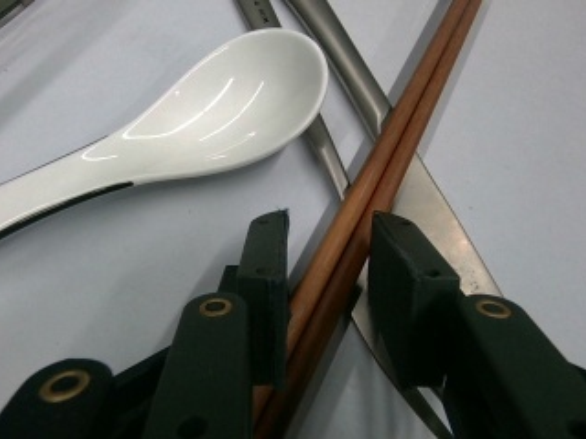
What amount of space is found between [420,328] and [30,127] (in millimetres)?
132

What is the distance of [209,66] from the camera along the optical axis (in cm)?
12.6

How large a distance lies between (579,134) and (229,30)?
0.139 meters

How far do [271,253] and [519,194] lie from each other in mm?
99

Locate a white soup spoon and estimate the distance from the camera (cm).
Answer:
(184, 119), 12.0 cm

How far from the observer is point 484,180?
13.5 centimetres

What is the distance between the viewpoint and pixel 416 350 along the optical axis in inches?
2.75

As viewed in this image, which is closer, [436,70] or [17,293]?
[17,293]

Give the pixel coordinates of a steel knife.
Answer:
(433,214)

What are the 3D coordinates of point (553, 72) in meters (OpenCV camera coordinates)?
(0.107, -0.060, 0.161)

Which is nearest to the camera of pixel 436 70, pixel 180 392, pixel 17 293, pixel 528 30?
pixel 180 392

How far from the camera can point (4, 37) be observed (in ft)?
0.469

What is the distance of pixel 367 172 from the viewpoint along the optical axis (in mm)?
115

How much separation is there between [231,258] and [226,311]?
0.161 ft

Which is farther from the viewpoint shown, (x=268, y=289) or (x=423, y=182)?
(x=423, y=182)

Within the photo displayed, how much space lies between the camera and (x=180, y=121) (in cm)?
12.0

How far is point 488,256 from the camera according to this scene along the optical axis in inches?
4.81

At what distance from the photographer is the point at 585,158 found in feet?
0.469

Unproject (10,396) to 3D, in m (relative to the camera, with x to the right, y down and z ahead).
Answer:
(-0.068, 0.042, 0.095)
